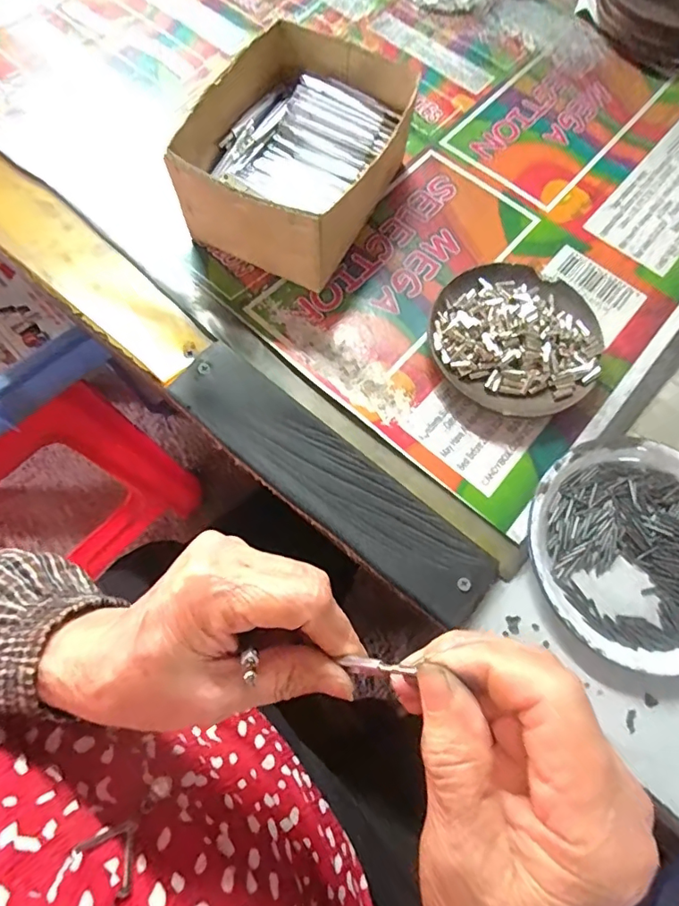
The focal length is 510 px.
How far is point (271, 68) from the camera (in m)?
0.322
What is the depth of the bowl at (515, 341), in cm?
34.3
